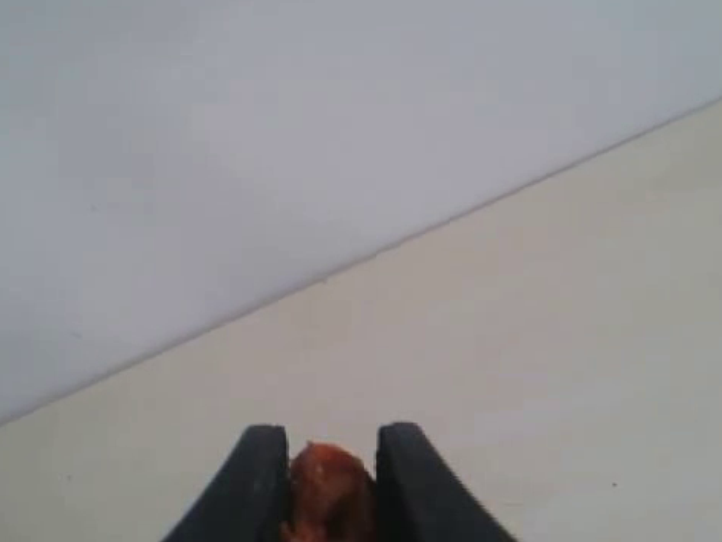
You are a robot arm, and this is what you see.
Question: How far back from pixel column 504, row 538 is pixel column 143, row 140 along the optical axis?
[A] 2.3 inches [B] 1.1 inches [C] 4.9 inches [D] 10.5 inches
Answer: D

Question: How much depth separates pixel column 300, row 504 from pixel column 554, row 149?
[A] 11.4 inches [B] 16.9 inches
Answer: A

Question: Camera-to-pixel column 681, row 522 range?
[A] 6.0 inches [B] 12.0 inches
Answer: B

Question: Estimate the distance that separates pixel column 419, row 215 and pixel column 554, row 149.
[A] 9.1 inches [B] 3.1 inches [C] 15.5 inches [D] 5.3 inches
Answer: B

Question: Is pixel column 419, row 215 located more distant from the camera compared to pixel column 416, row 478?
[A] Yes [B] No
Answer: A

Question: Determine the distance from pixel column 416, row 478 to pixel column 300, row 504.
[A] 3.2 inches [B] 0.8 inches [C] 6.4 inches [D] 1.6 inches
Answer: B

